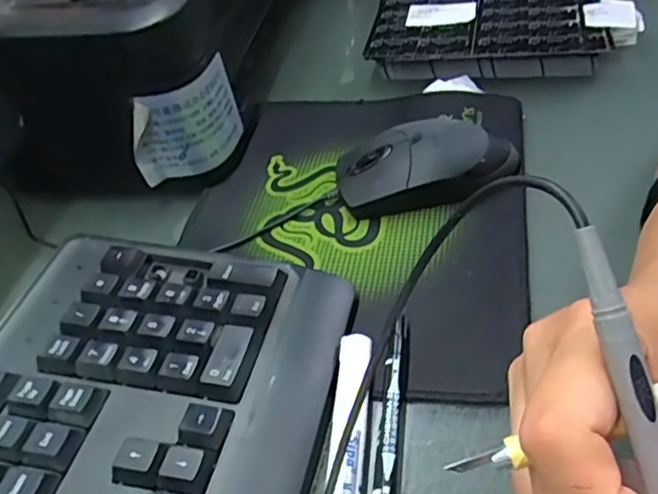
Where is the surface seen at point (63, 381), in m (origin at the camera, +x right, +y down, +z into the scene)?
(-0.116, 0.059, 0.291)

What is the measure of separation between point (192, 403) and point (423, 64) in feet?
1.04

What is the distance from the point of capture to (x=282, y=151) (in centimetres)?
45.0

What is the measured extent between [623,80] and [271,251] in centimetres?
31.2

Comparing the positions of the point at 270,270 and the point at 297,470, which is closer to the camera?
the point at 297,470

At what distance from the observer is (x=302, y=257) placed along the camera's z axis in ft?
1.22

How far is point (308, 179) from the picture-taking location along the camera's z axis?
0.42 meters

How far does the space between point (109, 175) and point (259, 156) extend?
98mm

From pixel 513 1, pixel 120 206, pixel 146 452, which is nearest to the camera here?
pixel 146 452

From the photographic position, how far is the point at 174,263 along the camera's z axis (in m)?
0.34

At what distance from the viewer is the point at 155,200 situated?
1.443 feet

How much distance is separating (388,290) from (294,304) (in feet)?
0.18

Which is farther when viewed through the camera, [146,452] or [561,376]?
[146,452]

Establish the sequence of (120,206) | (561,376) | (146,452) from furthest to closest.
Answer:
(120,206), (146,452), (561,376)

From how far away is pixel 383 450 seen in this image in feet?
0.87

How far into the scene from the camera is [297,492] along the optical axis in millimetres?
262

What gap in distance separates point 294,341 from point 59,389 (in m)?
0.10

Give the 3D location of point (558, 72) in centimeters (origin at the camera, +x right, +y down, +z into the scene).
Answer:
(17.8, -13.6, 46.3)

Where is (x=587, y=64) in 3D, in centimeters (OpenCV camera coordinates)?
(19.8, -14.0, 45.4)

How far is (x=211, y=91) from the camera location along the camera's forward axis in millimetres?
401

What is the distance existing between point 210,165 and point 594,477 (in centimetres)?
32.8

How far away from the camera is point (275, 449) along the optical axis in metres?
0.27

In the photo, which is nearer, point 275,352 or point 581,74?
point 275,352
